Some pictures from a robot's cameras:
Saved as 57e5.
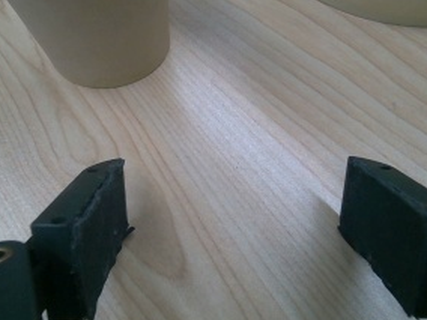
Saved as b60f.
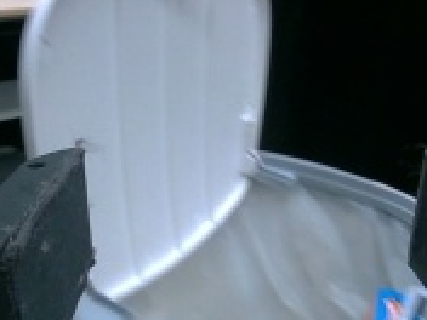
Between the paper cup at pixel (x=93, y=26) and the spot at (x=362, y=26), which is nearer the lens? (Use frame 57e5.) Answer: It looks like the paper cup at pixel (x=93, y=26) is nearer.
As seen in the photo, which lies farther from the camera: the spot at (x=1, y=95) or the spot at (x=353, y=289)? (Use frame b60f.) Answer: The more distant is the spot at (x=1, y=95).
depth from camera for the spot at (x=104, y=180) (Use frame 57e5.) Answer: Maybe 76 mm.
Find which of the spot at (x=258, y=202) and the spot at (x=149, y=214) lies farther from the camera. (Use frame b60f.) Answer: The spot at (x=258, y=202) is farther.
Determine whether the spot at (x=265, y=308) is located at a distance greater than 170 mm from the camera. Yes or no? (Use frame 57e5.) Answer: no
